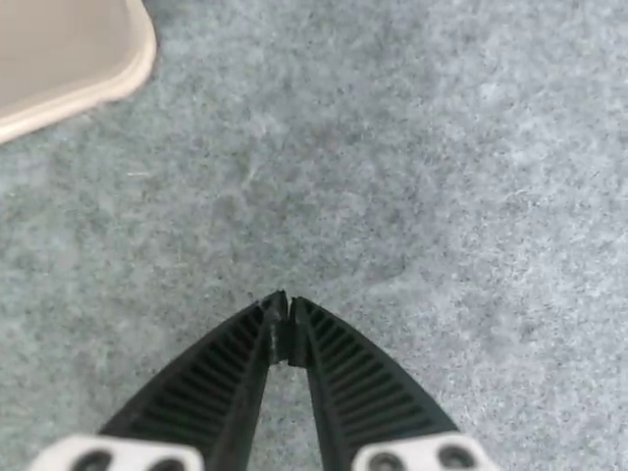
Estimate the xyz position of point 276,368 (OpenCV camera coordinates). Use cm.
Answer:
(-1.1, 4.3, 14.0)

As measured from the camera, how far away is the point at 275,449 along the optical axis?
0.460ft

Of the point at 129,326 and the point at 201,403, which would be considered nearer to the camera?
the point at 201,403

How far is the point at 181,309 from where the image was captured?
13.7 centimetres

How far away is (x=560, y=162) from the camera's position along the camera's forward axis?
154 millimetres

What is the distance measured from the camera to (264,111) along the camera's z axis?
0.460ft

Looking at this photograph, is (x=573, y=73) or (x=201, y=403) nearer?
(x=201, y=403)

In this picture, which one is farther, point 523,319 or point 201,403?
point 523,319

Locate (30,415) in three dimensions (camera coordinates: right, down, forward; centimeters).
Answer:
(-8.2, 5.4, 13.1)

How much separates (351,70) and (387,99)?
0.015m

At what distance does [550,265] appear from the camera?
154 millimetres

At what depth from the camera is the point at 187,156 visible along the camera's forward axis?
0.137m

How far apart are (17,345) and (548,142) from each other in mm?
181

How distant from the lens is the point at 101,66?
0.128m

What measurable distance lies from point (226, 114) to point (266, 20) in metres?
0.032

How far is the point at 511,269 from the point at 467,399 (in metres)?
0.046

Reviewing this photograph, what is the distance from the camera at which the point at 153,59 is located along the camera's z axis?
135mm

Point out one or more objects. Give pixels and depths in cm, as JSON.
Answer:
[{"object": "basket", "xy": [69, 50], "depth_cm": 12.4}, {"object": "grey carpet", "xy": [442, 177], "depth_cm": 14.9}]
